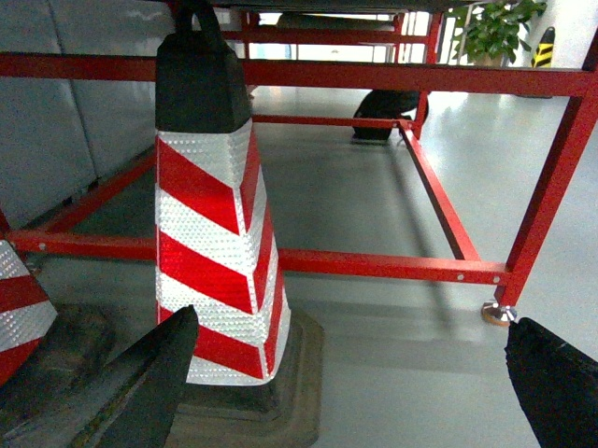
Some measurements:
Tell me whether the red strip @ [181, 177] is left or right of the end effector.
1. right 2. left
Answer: 2. left
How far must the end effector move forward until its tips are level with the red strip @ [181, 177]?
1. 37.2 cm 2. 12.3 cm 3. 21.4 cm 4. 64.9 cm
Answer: 1. 37.2 cm
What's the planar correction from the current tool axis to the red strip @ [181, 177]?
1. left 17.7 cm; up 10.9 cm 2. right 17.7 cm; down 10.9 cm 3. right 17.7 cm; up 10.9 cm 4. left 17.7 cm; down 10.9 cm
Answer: 4. left 17.7 cm; down 10.9 cm
